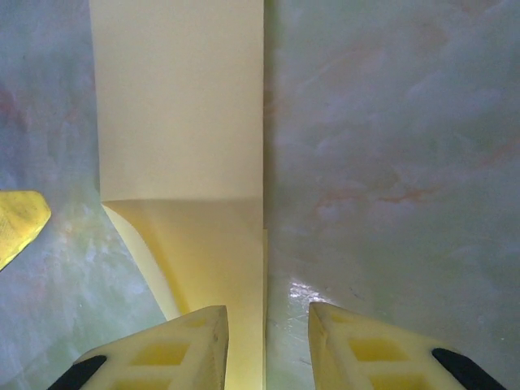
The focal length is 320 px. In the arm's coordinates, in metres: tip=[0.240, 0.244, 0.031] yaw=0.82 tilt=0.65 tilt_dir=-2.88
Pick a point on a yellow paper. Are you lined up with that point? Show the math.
Yellow paper: at (179, 68)
Where the gripper would land, going straight down: (298, 295)
Error right in the picture ≈ -0.047 m
Error up in the picture ≈ 0.083 m
Picture right, in the arm's axes = (cos(yaw), sin(yaw)) = (cos(0.82), sin(0.82)) = (0.682, 0.731)
Picture up, in the arm's axes = (-sin(yaw), cos(yaw)) = (-0.731, 0.682)
Move = error right × picture right + error up × picture up = -0.047 × (0.682, 0.731) + 0.083 × (-0.731, 0.682) = (-0.093, 0.022) m
New position = tip + move = (0.240, 0.244) + (-0.093, 0.022) = (0.147, 0.266) m
Length of the move = √((-0.093)² + 0.022²) = 0.096 m
Lined up (within 0.02 m)? 0.096 ≥ 0.02, so no
